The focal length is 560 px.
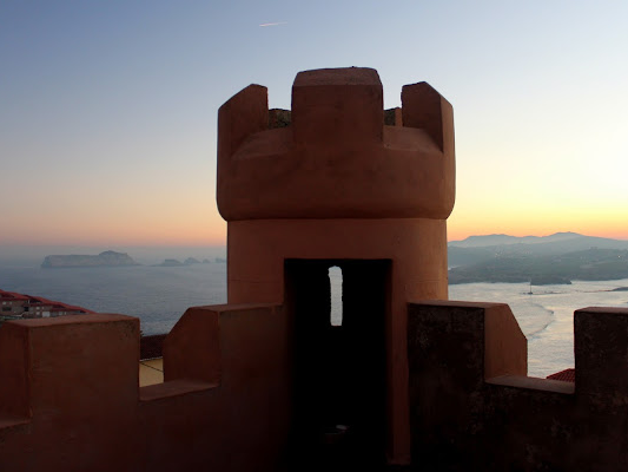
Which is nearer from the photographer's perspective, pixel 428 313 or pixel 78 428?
pixel 78 428

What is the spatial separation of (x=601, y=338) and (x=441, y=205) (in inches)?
96.0

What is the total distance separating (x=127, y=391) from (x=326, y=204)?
256 cm

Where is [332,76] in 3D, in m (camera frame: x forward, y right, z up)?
(5.82, 0.20, 1.66)

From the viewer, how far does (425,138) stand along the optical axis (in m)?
6.25

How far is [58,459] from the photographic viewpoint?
12.9 ft

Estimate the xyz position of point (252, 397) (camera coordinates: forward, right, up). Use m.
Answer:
(5.43, -0.59, -1.55)

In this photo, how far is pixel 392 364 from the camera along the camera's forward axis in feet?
18.4

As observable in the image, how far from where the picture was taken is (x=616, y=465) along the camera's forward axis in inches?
161

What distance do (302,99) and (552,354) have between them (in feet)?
154

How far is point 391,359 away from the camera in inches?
222

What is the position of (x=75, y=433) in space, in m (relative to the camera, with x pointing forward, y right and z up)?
(4.04, -1.68, -1.40)

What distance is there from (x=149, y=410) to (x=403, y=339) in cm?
250

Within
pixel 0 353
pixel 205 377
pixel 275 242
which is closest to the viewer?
pixel 0 353

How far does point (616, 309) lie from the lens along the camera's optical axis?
168 inches

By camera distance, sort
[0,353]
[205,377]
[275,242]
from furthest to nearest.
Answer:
[275,242]
[205,377]
[0,353]

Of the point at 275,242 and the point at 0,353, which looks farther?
the point at 275,242

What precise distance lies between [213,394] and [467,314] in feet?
7.76

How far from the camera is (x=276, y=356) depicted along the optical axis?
573 cm

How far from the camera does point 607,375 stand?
4.17 metres

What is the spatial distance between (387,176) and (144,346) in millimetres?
18813

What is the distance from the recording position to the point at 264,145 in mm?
6168

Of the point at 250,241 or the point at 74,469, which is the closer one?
the point at 74,469
